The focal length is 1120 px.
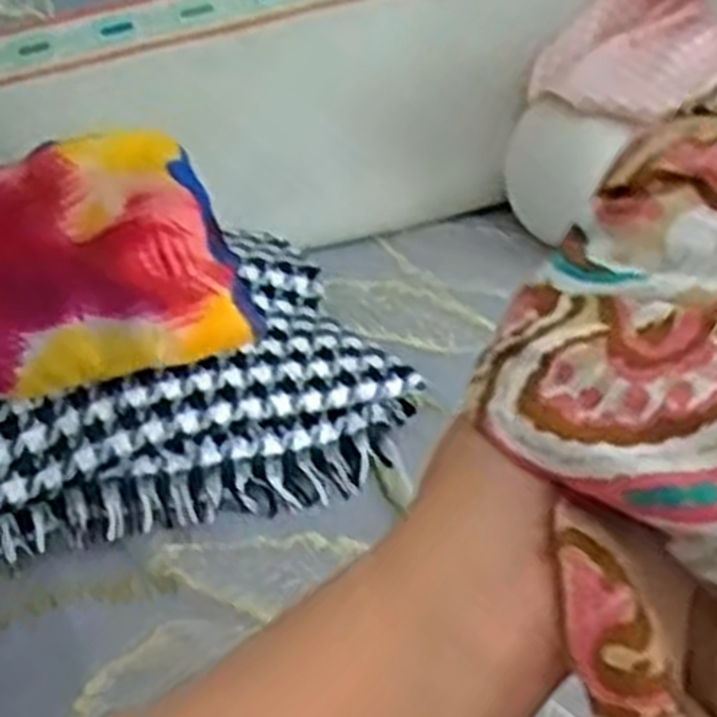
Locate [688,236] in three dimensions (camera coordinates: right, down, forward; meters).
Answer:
(0.085, -0.031, 0.312)

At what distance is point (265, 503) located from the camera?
0.666 metres

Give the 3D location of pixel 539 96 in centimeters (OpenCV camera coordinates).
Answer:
(13.6, -20.1, 90.8)

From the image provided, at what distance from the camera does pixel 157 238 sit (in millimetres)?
642

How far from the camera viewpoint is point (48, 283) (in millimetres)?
626

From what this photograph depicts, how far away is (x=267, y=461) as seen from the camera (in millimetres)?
665

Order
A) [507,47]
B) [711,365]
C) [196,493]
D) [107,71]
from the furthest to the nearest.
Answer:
[507,47] > [107,71] > [196,493] > [711,365]

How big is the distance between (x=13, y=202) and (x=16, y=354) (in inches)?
4.64

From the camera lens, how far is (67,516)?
0.611 meters

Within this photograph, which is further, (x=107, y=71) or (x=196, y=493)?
(x=107, y=71)

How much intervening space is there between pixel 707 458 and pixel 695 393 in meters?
0.017

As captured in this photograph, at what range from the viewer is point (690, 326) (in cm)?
29.3

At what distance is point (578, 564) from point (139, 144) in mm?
470

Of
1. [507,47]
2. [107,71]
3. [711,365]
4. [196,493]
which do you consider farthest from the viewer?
[507,47]

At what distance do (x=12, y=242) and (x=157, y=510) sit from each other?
0.178m

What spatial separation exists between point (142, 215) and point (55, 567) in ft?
0.691

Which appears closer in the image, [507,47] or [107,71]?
[107,71]

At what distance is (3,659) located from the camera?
1.915 ft

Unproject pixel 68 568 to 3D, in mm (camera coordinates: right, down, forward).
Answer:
(-165, 120, 618)

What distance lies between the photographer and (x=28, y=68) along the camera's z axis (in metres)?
0.818

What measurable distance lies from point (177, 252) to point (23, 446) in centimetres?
14.1

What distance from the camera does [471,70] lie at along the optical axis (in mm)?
923

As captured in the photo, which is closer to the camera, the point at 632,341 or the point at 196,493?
the point at 632,341
